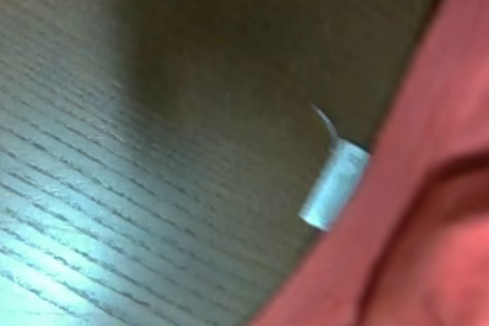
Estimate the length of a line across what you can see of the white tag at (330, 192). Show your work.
True span ≈ 3.2 cm
Opposite edges: (314, 225), (355, 146)
Span in the image = √((355 - 314)² + (225 - 146)²) = 89 px
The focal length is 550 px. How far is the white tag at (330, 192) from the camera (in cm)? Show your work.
Distance from the camera = focal length · true span / span in the image = 550 · 3.2 / 89 = 19.8 cm
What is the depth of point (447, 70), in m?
0.185
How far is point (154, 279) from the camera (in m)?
0.202
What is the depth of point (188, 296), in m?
0.205
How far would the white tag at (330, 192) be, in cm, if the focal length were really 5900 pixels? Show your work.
Distance from the camera = focal length · true span / span in the image = 5900 · 3.2 / 89 = 212.1 cm
